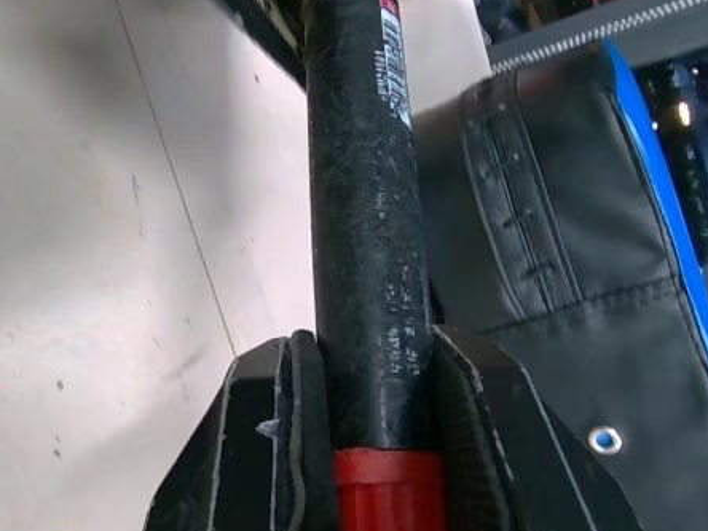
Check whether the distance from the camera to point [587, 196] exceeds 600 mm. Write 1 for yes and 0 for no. 0
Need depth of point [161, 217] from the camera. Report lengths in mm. Approximately 188 mm
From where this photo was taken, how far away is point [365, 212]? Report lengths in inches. Approximately 3.8 in
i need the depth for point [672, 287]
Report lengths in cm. Approximately 24.9 cm
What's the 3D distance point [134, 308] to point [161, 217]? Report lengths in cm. Approximately 3.1 cm
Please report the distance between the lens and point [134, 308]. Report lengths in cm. Approximately 17.3 cm
